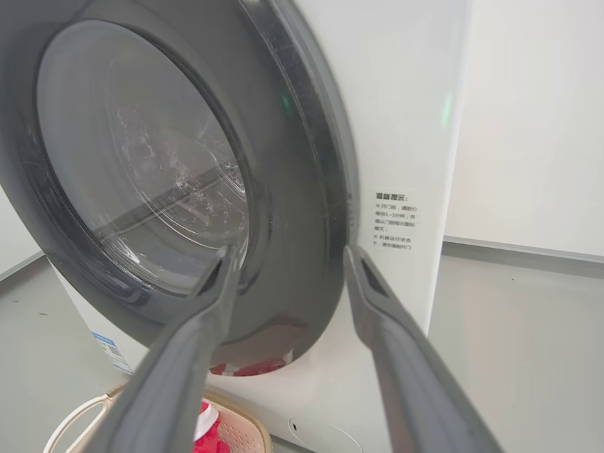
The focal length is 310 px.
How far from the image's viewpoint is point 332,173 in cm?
17.9

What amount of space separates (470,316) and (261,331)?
2.017 ft

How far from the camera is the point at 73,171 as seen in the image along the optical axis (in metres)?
0.36

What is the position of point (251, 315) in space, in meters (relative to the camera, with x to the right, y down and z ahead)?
(-0.046, 0.080, 0.273)

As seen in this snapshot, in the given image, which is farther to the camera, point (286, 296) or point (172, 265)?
point (172, 265)

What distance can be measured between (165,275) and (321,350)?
211mm

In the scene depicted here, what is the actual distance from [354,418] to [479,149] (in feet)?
2.13

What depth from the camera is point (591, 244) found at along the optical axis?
0.74m

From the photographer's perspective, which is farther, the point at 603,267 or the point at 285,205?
the point at 603,267

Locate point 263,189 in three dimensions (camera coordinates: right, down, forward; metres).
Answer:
(-0.026, -0.025, 0.206)

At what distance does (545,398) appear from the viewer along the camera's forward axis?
528mm

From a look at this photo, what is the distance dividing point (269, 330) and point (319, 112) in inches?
7.41

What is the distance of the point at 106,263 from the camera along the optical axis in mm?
381

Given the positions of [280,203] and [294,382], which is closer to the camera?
[280,203]

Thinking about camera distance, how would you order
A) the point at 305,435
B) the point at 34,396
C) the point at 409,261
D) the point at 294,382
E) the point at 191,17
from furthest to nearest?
1. the point at 34,396
2. the point at 305,435
3. the point at 294,382
4. the point at 409,261
5. the point at 191,17

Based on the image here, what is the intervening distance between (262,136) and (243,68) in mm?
37

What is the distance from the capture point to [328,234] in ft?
0.65

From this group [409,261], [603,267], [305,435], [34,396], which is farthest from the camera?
[603,267]

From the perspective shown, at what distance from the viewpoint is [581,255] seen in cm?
76.1

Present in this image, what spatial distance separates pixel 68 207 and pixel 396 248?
401 millimetres

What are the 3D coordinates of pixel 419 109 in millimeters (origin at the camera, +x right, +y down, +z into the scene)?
(68, -68, 189)

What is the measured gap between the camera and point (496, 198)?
2.530 ft

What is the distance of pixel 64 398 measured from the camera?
22.18 inches
